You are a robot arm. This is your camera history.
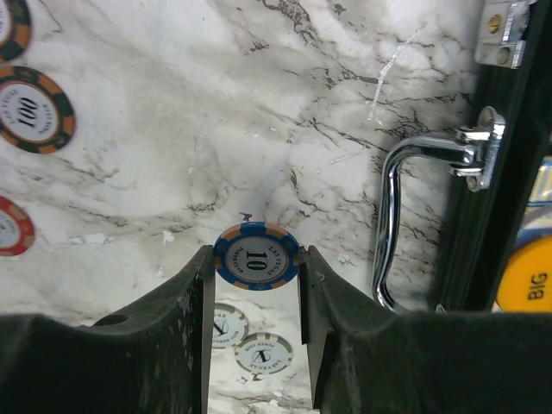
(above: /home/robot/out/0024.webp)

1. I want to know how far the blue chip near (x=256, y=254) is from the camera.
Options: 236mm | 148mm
148mm
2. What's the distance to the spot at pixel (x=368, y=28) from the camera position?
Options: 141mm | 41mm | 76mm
141mm
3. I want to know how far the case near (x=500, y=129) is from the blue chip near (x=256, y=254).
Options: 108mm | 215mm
108mm
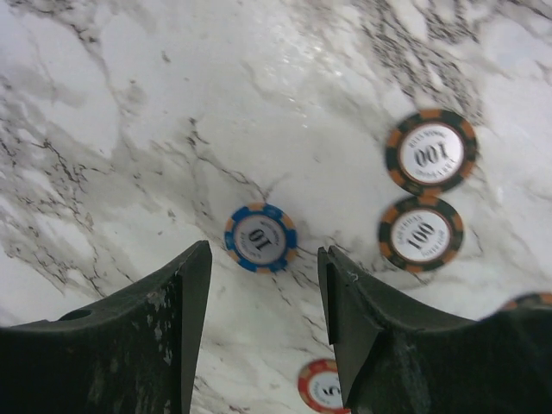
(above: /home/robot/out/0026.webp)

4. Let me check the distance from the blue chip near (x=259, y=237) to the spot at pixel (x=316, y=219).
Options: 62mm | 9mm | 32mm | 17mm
32mm
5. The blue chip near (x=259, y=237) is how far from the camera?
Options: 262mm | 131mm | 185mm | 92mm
185mm
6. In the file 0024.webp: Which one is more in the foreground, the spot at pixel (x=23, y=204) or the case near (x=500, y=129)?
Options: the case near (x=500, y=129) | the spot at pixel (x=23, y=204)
the case near (x=500, y=129)
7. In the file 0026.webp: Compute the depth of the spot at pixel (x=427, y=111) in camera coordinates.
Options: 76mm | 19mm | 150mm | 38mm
150mm
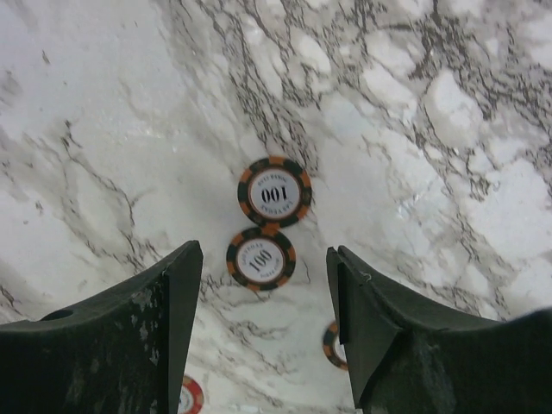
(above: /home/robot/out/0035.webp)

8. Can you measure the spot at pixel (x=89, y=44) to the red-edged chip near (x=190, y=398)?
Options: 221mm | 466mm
221mm
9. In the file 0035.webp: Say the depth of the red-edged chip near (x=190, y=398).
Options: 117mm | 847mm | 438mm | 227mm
227mm
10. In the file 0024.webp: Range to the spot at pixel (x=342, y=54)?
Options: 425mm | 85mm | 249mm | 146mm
146mm
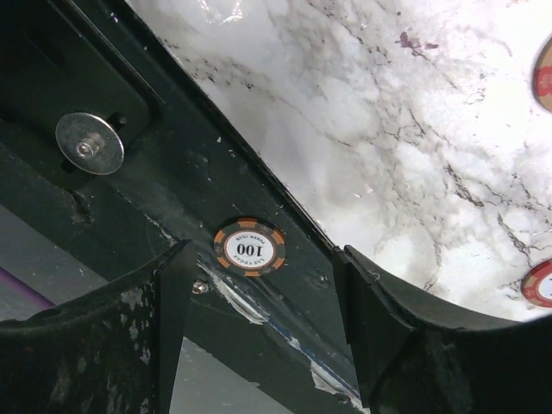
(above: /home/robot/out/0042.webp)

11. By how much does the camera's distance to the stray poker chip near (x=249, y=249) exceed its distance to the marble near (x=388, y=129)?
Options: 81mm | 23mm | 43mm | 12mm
43mm
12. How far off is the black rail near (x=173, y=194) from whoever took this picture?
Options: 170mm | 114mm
170mm
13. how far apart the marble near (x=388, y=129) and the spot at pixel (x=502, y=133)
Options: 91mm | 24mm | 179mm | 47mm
47mm
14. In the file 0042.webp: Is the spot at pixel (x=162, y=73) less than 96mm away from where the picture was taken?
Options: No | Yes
No
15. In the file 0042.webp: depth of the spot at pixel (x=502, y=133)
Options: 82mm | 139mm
139mm
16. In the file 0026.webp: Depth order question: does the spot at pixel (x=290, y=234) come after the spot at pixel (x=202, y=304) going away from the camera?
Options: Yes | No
Yes
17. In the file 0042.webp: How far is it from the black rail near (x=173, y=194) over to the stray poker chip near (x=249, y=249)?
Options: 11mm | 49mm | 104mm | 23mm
49mm
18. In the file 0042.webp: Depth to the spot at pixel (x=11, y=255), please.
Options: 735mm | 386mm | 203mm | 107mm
203mm
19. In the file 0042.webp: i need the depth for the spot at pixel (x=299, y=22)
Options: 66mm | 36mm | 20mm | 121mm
121mm
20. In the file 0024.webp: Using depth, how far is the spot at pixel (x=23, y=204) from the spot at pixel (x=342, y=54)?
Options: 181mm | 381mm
181mm
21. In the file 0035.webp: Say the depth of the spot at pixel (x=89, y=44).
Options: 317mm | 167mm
167mm
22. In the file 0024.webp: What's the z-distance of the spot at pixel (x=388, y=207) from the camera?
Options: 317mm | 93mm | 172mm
172mm
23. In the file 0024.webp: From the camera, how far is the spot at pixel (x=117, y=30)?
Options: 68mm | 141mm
141mm
